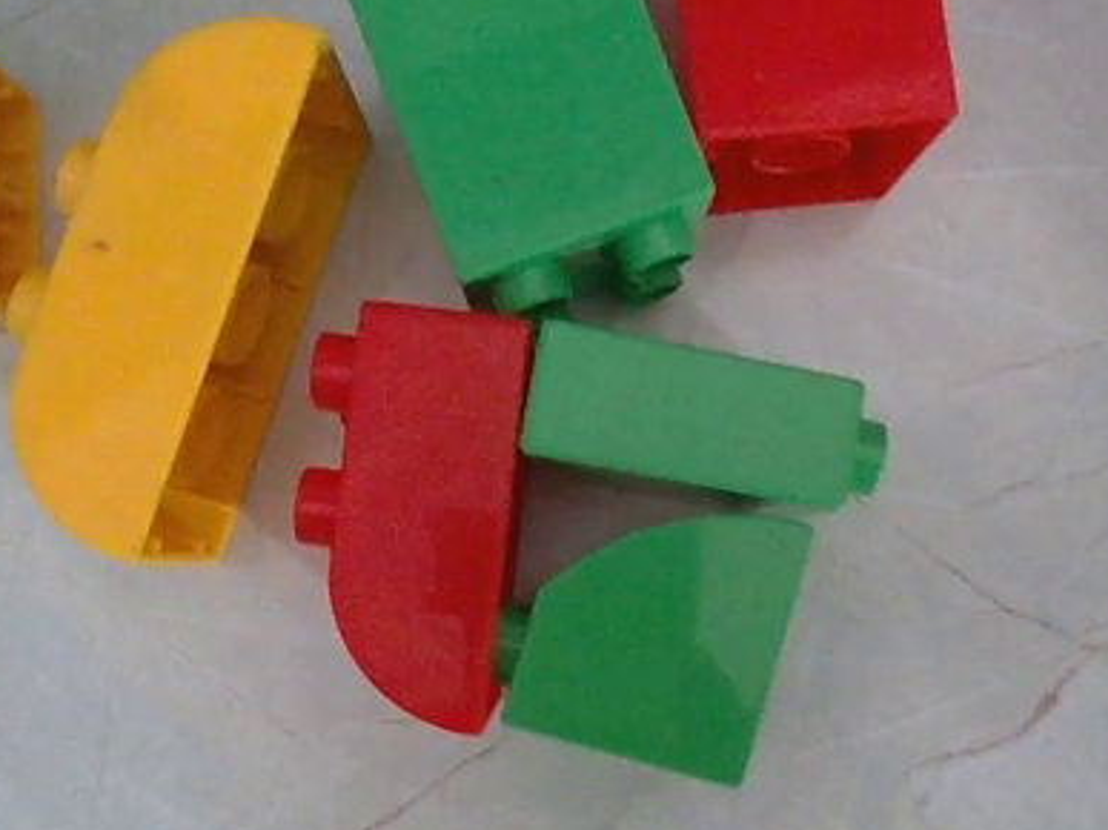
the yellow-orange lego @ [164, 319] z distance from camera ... 122 millimeters
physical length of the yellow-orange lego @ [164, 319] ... 60 millimeters
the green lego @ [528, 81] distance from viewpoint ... 127 millimeters
